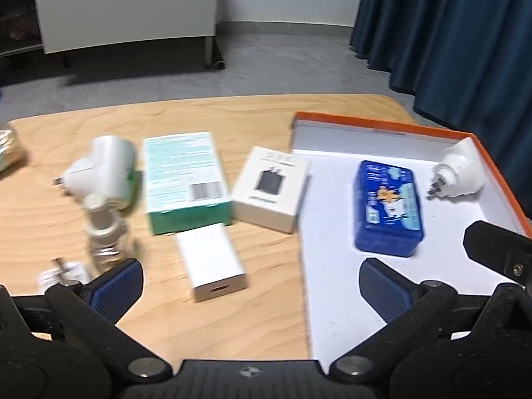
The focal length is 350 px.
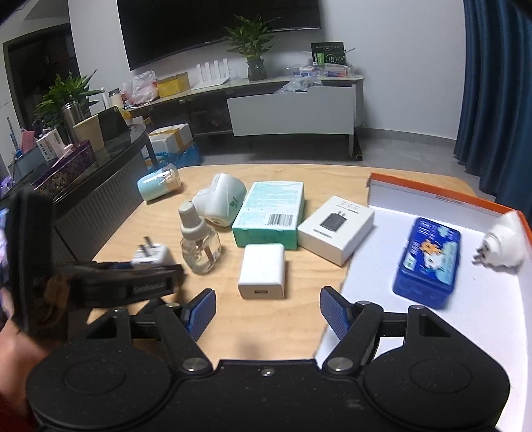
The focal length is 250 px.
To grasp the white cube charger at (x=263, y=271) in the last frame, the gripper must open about 41 mm.
